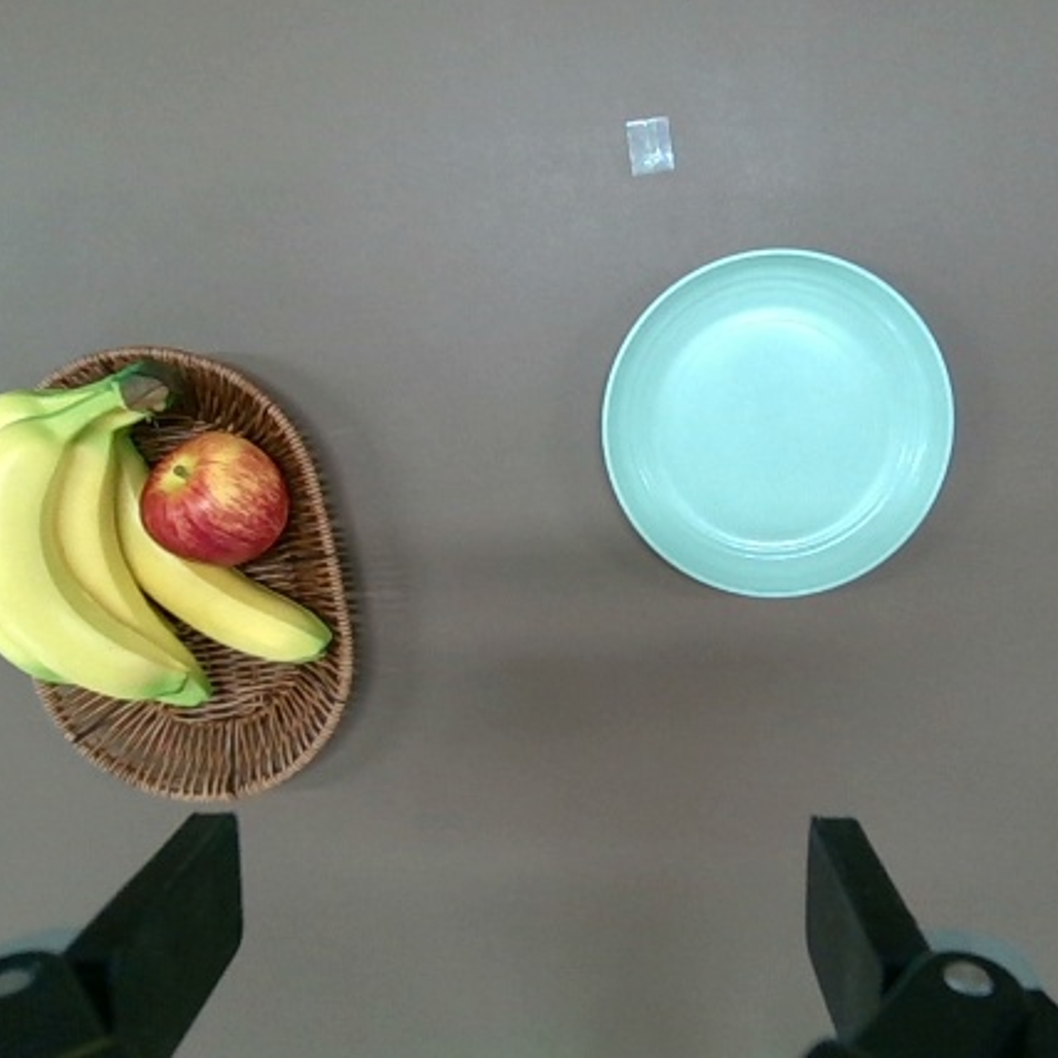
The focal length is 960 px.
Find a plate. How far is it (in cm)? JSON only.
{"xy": [781, 400], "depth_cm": 55.9}
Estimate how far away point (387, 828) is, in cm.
61.8
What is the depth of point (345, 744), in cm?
61.1
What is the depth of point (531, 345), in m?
0.566
